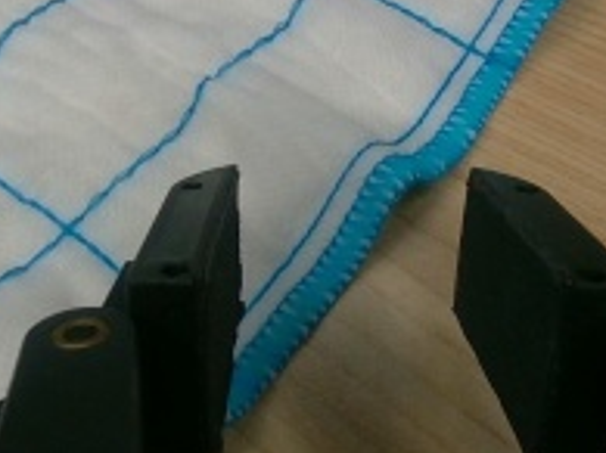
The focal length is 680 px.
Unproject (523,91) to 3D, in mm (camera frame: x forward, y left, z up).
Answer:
(149, -48, 30)

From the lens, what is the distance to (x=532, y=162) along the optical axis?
0.140m

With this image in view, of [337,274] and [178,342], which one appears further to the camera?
[337,274]

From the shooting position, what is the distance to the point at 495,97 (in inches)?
5.81

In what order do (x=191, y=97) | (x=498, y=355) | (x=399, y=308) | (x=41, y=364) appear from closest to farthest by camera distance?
(x=41, y=364) → (x=498, y=355) → (x=399, y=308) → (x=191, y=97)

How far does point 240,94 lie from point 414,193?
0.044 m

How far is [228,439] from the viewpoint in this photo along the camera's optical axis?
0.376 ft

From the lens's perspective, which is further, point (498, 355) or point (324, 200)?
point (324, 200)

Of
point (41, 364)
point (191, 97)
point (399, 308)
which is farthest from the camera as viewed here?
point (191, 97)

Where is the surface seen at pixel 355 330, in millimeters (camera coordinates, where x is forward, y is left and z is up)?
(123, -9, -19)

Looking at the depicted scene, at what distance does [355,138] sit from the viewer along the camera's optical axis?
143mm

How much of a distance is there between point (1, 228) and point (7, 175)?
0.013m

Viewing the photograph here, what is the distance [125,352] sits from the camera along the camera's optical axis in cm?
6.7

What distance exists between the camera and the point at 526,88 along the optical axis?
0.149 meters

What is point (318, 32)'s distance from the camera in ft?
0.512

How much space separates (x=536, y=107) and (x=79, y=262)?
3.96 inches

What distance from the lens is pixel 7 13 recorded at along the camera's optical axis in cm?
15.8

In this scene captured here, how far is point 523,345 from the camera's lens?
0.257 ft

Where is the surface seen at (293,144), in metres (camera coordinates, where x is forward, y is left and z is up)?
(0.142, 0.002, 0.017)

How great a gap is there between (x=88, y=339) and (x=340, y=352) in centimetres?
6.0

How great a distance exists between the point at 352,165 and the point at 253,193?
0.021 meters

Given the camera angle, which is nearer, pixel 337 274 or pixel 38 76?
pixel 337 274
